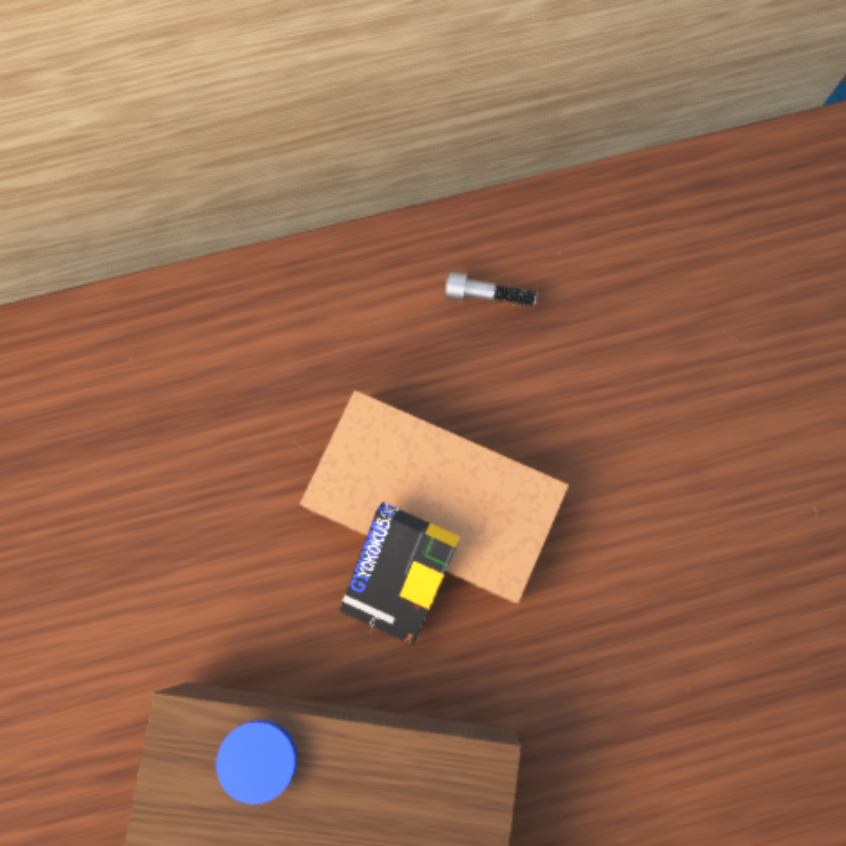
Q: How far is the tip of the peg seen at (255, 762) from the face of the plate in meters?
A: 0.010 m.
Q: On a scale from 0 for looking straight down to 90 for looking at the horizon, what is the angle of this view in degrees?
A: 11°.
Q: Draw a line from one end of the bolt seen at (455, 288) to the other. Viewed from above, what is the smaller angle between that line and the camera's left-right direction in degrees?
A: 10°.
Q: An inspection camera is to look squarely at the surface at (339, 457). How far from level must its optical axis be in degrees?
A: 90°.
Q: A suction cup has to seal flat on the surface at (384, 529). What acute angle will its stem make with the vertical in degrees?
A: 38°.
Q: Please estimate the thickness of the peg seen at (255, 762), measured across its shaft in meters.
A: 0.039 m.
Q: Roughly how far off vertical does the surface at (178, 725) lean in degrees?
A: 90°.
